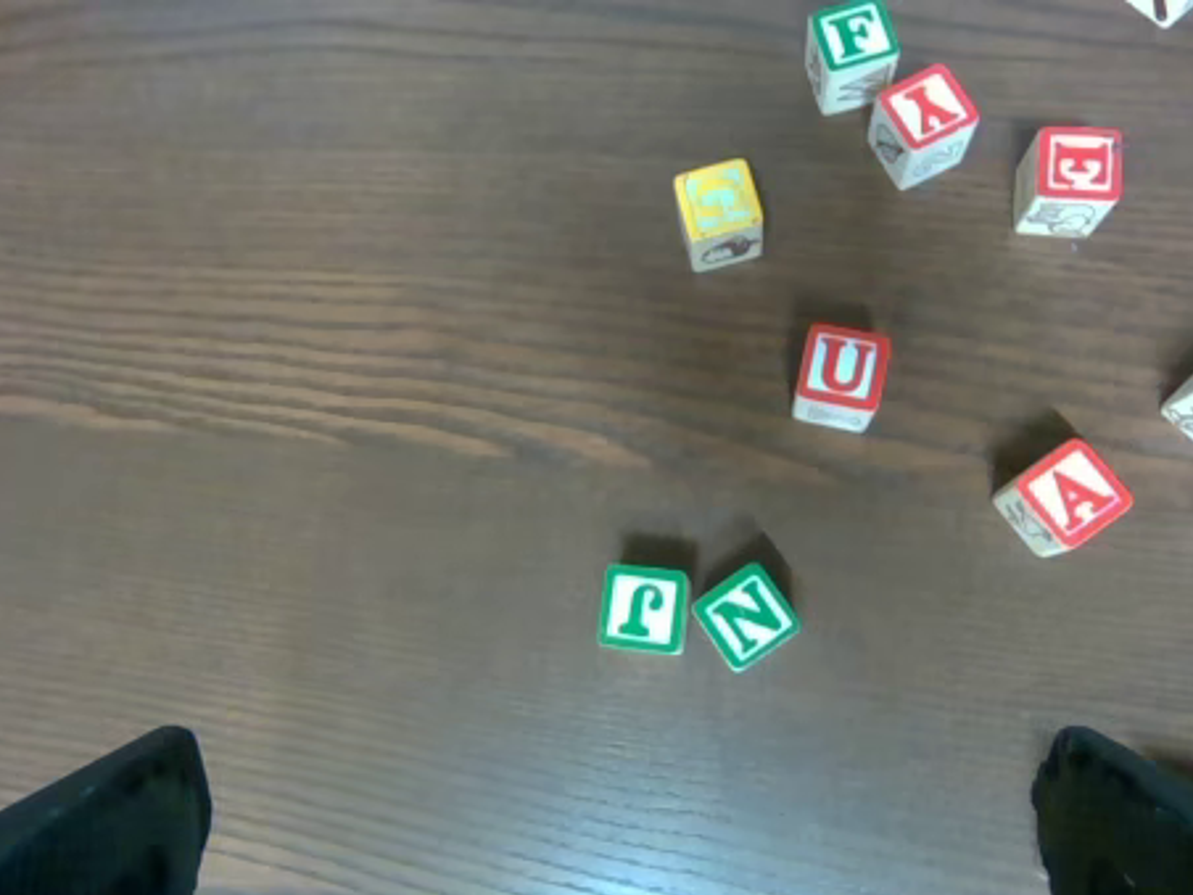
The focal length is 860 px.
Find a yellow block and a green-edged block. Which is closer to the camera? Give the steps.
Yellow block: pixel (716, 188), depth: about 34.4 cm
Green-edged block: pixel (745, 616), depth: about 30.9 cm
Depths: 30.9 < 34.4
Answer: green-edged block
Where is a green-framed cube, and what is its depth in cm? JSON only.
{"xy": [838, 93], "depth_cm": 36.3}
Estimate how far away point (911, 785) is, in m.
0.317
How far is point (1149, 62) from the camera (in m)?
0.360
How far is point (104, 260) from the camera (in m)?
0.417
